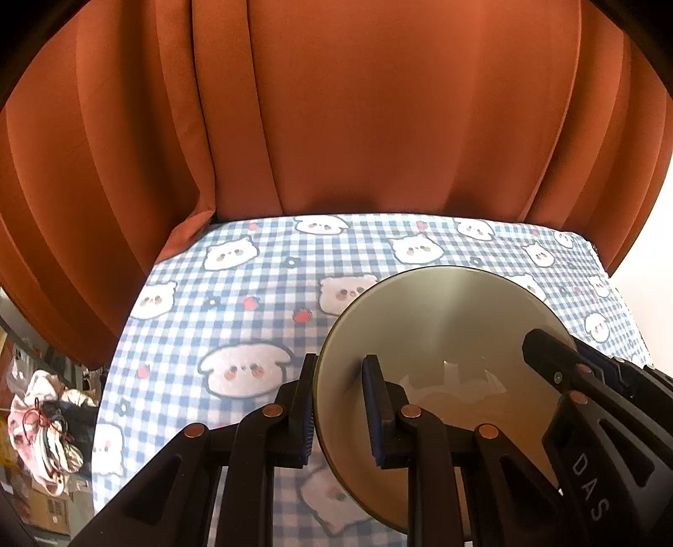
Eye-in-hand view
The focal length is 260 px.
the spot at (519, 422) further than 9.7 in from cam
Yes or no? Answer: No.
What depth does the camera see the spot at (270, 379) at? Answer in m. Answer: That's 0.287 m.
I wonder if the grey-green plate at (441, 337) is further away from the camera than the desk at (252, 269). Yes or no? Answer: No.
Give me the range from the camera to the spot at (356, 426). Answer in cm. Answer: Somewhere near 10.5 cm.
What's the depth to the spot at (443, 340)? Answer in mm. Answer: Roughly 128 mm.
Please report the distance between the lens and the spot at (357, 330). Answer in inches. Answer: I'd say 4.4 in.
